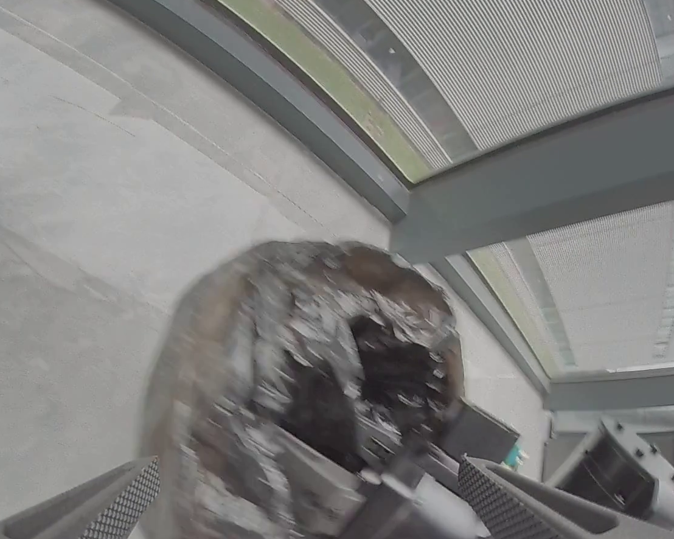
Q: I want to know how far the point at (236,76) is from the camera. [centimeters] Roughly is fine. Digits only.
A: 42
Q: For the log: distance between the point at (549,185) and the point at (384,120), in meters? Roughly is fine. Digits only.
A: 0.29
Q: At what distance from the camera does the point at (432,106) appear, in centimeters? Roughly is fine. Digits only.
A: 50
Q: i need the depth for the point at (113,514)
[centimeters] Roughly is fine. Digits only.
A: 5
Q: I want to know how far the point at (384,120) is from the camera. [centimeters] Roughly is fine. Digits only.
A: 54
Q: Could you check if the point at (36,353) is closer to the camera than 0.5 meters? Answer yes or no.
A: Yes
